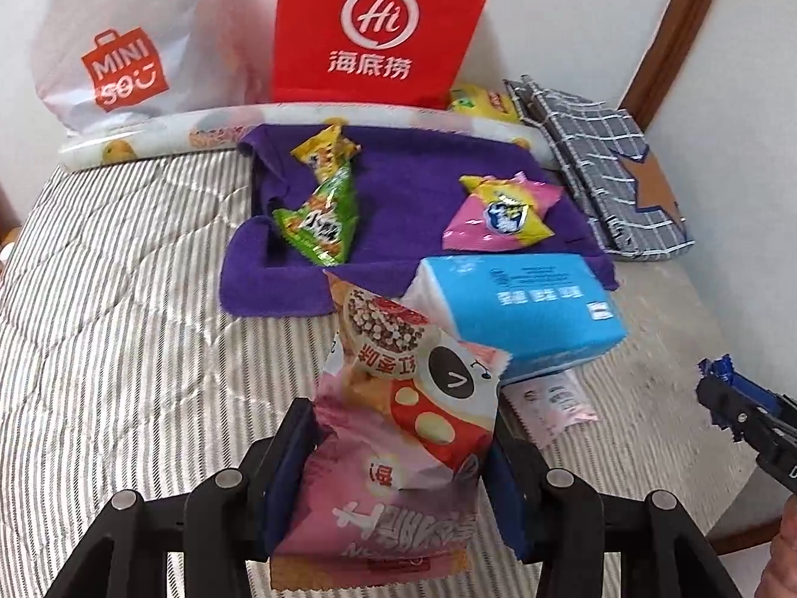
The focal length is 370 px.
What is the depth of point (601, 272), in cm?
34.6
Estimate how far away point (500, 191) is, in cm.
31.4
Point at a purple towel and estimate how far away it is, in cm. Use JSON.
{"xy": [407, 173], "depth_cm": 38.4}
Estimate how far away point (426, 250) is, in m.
0.32
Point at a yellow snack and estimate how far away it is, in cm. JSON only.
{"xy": [324, 151], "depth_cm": 30.5}
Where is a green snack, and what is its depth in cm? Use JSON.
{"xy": [320, 230], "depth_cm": 27.1}
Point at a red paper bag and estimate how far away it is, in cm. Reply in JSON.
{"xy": [377, 10], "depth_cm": 30.2}
